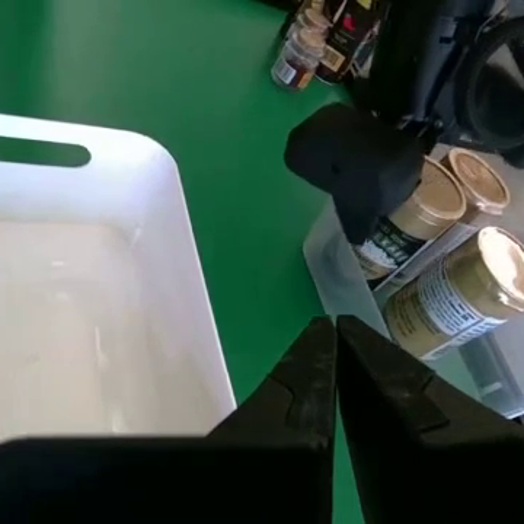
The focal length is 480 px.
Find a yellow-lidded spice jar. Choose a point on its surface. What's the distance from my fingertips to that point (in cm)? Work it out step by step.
Where the fingertips would meet: at (327, 341), depth ≈ 10.9 cm
Yellow-lidded spice jar: at (481, 286), depth ≈ 30.0 cm
Forward = object depth - fingertip depth = 30.0 - 10.9 = 19.1 cm
Right of the fingertips ≈ 11.6 cm
Down from the fingertips ≈ -0.2 cm
Total distance = √(forward² + right² + down²) = √(19.1² + 11.6² + (-0.2)²) = 22.3 cm
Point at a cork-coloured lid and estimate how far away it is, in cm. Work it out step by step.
Location: (481, 181)
Opposite edges: (448, 152), (504, 208)
Span in pixels = √((504 - 448)² + (208 - 152)²) = 79 px
Real span ≈ 5.7 cm
Depth = focal length · real span / span in pixels = 480 · 5.7 / 79 = 34.6 cm
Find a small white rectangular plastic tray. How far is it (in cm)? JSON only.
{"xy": [28, 325], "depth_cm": 25.9}
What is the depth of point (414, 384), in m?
0.071
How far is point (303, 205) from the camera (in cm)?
42.4
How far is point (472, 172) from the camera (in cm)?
35.2
